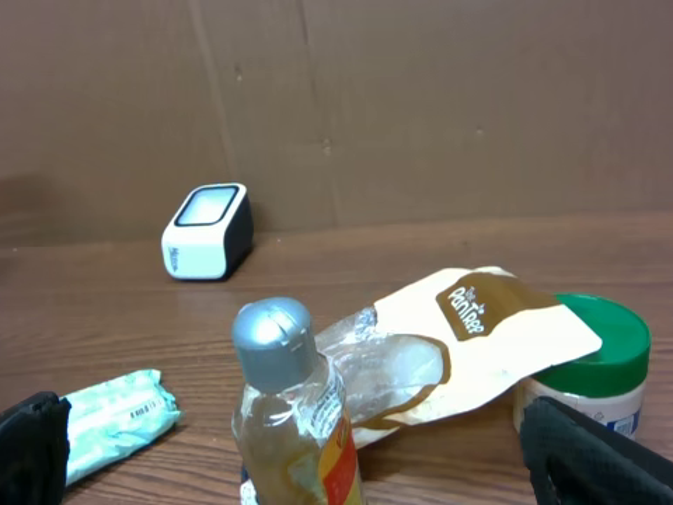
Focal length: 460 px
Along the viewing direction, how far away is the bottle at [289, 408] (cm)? 17.5 cm
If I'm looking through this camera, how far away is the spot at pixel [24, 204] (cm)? 77.8 cm
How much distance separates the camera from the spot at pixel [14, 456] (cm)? 7.4 cm
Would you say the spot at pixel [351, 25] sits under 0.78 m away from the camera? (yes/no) yes
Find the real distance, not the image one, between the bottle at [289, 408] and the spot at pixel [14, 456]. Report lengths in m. 0.110 m
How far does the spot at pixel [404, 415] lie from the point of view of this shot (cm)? 26.5 cm
